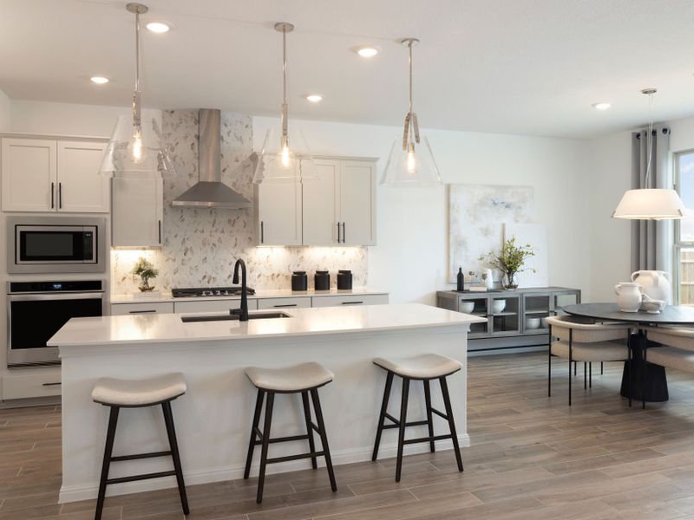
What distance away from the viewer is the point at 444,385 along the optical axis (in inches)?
134

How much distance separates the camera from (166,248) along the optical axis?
5785mm

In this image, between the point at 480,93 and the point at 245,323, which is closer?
the point at 245,323

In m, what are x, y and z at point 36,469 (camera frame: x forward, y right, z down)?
(3.46, -1.89, 1.27)

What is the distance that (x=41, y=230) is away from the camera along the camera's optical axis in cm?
488

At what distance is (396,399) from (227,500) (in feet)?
4.00

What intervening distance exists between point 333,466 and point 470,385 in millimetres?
2323

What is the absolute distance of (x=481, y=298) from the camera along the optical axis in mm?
6653

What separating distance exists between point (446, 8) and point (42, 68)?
10.2 feet

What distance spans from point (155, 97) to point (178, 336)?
2983 mm

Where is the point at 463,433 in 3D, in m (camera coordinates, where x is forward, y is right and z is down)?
(3.81, 0.78, 1.16)

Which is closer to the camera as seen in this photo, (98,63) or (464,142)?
(98,63)

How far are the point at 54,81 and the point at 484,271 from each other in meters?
4.87

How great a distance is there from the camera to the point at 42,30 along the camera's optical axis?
143 inches

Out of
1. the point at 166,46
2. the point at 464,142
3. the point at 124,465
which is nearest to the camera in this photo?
the point at 124,465

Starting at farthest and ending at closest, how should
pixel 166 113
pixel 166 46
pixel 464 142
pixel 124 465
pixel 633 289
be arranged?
pixel 464 142 > pixel 166 113 > pixel 633 289 > pixel 166 46 > pixel 124 465

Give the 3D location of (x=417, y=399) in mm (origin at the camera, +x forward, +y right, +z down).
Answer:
(3724, 462, 910)

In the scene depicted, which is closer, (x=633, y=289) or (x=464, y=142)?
(x=633, y=289)

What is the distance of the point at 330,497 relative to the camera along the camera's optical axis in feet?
10.0

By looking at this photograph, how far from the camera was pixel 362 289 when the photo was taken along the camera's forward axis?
20.2 feet

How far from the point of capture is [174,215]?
5785mm

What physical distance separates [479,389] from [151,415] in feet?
10.3

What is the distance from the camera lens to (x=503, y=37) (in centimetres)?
376
